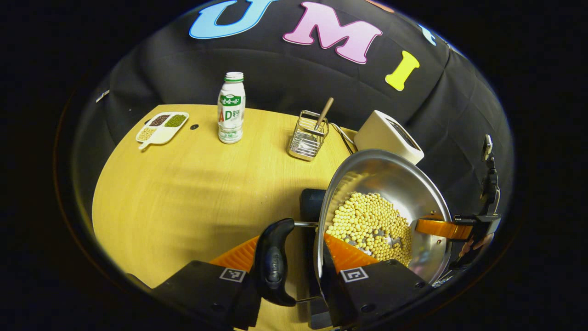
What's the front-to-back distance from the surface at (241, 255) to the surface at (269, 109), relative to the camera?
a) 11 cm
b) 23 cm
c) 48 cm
c
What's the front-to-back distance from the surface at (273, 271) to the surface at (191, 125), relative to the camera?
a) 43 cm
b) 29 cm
b
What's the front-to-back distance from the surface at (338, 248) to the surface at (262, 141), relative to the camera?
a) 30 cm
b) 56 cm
a
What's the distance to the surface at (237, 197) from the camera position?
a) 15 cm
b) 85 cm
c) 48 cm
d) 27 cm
d
